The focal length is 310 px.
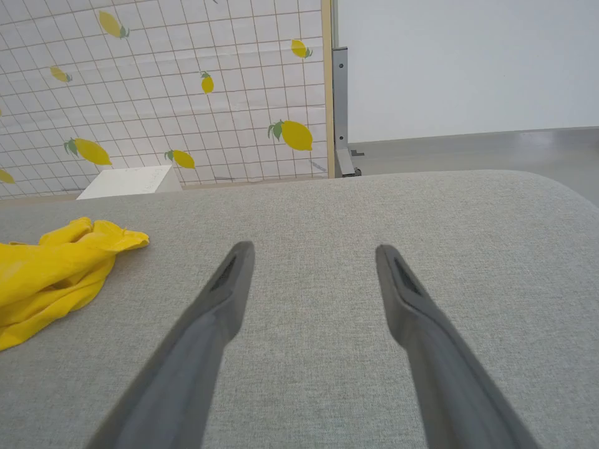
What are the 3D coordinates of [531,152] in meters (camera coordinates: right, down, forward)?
(0.773, -0.240, 0.989)

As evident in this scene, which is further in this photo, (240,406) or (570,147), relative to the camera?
(570,147)

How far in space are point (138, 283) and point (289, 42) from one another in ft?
2.023

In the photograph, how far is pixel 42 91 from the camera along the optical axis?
29.48 inches

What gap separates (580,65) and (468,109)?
321 millimetres

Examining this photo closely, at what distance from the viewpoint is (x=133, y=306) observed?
0.244 metres

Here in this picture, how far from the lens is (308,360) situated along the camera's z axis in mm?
201

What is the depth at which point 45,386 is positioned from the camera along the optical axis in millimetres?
200

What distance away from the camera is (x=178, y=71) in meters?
0.714

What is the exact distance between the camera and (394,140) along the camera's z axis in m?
0.998

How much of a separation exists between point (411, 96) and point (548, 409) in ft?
2.976

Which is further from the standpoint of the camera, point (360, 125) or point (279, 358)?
point (360, 125)

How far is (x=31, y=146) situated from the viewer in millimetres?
848

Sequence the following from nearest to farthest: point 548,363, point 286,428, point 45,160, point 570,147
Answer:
point 286,428, point 548,363, point 45,160, point 570,147

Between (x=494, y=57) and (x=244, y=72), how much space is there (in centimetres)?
69.5

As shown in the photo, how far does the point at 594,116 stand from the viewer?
928 millimetres

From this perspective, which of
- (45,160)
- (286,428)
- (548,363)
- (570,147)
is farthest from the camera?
(570,147)

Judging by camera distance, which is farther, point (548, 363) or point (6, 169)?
point (6, 169)

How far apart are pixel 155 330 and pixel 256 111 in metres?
0.657

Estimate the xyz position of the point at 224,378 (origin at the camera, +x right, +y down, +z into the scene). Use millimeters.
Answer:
(-48, 99, 197)

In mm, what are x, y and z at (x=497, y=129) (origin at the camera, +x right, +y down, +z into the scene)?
(642, -308, 967)

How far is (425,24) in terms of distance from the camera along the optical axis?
2.578ft

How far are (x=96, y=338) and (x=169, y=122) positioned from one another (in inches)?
27.37
